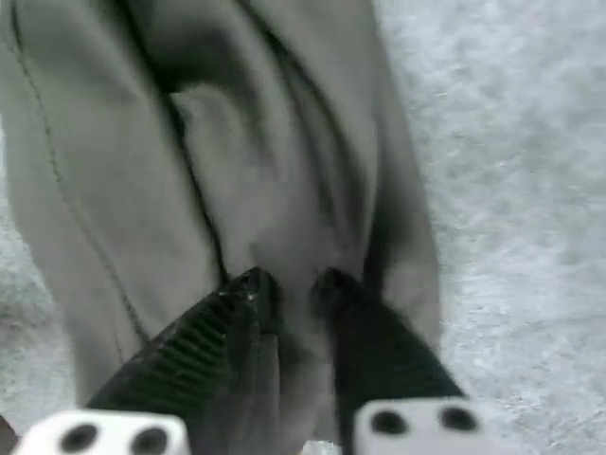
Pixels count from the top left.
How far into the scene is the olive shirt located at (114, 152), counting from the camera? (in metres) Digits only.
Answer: 0.135
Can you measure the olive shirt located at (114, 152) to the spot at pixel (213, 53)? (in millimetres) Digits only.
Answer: 45
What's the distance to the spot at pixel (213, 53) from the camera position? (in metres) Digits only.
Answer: 0.118
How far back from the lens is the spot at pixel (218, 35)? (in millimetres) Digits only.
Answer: 115
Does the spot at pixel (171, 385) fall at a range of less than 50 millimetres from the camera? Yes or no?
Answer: no
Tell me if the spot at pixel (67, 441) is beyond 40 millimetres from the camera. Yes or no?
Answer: yes
